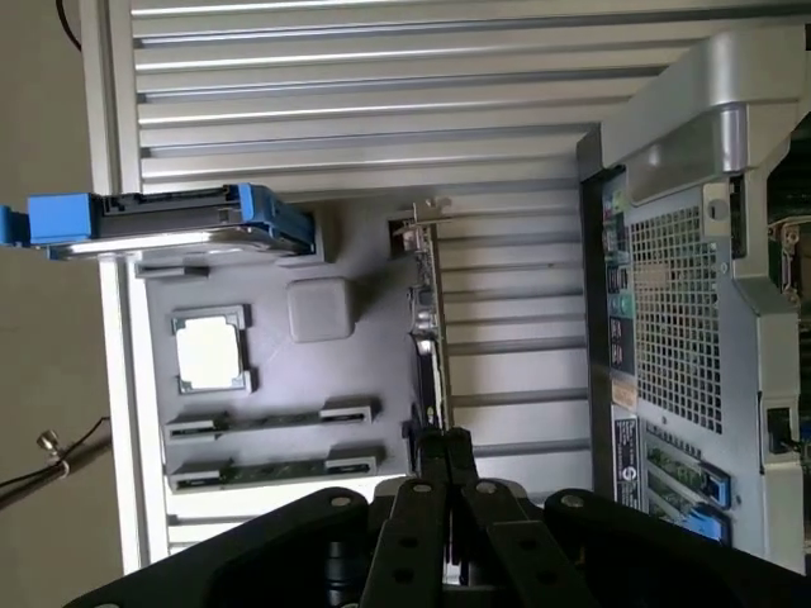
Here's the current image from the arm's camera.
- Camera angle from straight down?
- 1°.
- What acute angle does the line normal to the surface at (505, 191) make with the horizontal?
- 90°.
